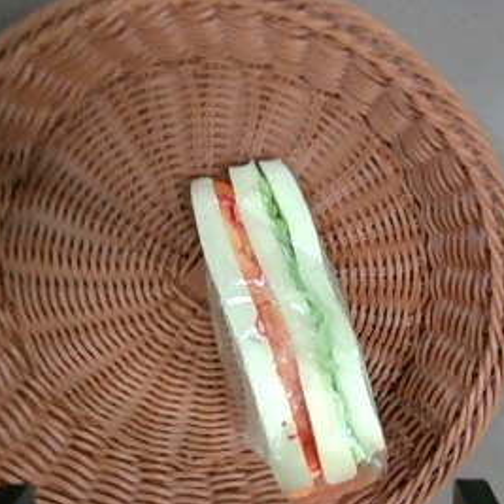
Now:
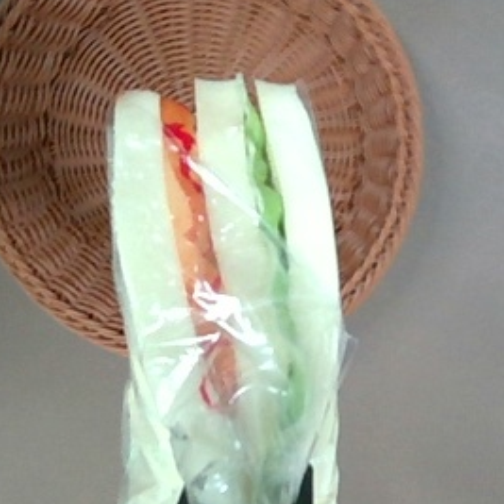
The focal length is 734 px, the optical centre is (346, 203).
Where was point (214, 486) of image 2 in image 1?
moved
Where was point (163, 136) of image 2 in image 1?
moved
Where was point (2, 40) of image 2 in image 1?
out of view
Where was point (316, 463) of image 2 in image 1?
moved
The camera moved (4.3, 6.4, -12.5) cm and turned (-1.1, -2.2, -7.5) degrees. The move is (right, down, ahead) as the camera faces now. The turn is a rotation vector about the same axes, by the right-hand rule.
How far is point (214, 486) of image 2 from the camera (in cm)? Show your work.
In image 1: it moved, so can't triangulate
Estimated depth ≈ 13.2 cm
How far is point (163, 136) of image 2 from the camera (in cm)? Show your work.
In image 1: it moved, so can't triangulate
Estimated depth ≈ 17.2 cm
